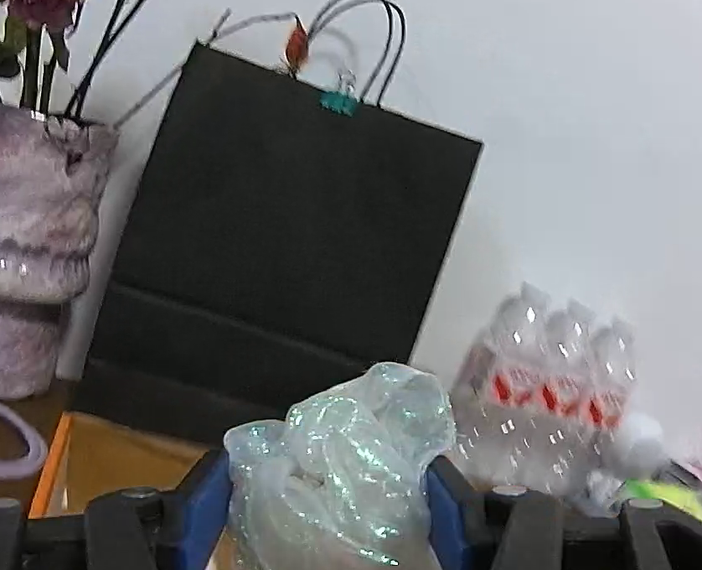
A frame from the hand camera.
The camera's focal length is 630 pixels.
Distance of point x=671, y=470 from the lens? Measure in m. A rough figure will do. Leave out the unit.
0.73

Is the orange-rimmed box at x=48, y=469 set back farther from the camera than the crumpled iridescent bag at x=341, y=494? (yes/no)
Yes

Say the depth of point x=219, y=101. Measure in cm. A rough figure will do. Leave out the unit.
47

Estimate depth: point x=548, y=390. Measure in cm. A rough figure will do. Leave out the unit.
63

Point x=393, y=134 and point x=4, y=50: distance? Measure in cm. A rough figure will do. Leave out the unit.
32

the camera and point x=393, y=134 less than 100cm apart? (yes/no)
Yes

